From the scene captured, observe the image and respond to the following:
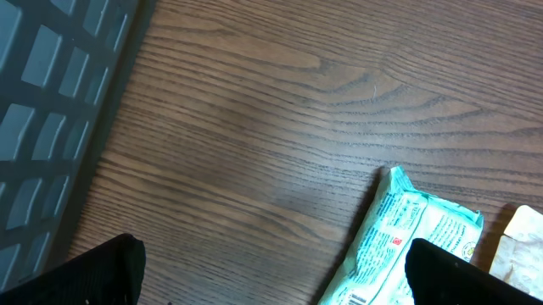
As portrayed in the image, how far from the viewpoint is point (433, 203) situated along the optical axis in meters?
0.181

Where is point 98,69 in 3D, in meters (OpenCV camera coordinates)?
(-0.106, -0.051, 0.167)

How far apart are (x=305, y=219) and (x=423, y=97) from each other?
0.438 ft

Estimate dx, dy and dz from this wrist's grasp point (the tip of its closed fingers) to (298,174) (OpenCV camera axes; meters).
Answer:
(0.021, -0.017, 0.119)

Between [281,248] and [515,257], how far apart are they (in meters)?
0.177

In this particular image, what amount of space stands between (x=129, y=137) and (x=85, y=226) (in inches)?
3.05

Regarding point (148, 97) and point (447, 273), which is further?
point (148, 97)

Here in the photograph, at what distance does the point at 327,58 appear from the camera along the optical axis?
0.718ft

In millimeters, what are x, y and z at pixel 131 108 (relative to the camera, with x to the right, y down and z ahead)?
(-113, -36, 219)

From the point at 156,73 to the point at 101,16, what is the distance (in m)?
0.067

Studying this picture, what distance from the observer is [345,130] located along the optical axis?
0.706 feet

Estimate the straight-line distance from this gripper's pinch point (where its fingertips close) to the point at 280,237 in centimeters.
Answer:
12.0

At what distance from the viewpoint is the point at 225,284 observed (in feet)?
0.689

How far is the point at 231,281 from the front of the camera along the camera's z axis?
210 millimetres

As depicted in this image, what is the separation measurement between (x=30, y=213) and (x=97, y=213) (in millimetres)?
68

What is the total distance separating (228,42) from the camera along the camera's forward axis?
221 mm

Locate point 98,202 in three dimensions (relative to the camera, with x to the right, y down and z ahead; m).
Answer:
(-0.137, 0.038, 0.215)

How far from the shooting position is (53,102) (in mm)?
140

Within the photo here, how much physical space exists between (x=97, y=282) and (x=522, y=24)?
1.040 ft

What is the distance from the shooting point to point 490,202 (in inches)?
8.28

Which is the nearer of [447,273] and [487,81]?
[447,273]

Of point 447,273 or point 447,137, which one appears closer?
point 447,273

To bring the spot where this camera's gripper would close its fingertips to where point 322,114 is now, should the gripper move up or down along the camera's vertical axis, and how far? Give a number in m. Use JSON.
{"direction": "up", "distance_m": 0.064}

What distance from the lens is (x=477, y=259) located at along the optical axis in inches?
8.20

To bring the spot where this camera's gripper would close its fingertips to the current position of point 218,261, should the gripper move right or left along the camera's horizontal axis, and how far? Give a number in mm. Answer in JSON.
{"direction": "left", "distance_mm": 41}
